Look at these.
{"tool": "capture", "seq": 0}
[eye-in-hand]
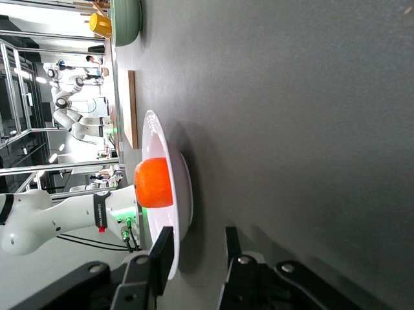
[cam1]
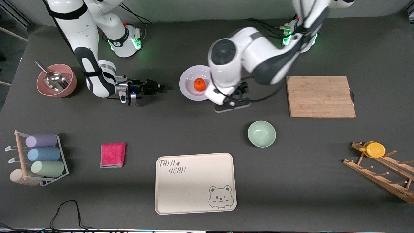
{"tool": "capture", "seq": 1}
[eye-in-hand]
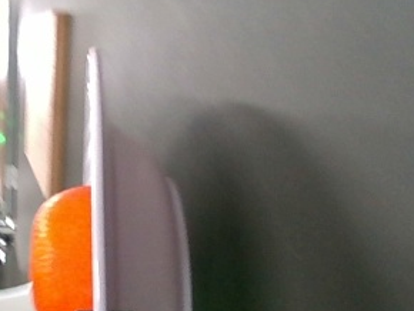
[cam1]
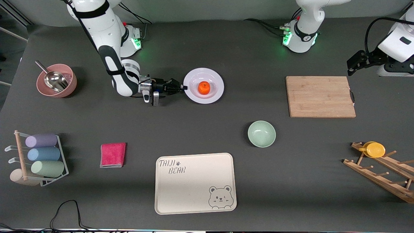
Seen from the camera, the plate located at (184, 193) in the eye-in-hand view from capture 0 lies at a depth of 26.8cm.
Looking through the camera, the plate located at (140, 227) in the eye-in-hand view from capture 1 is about 17.7cm away.
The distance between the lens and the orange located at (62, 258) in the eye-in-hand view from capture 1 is 20.6cm.
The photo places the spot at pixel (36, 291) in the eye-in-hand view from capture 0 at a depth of 83.1cm.
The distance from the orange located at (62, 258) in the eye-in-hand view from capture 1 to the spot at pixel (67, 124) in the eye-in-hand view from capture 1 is 44.3cm.
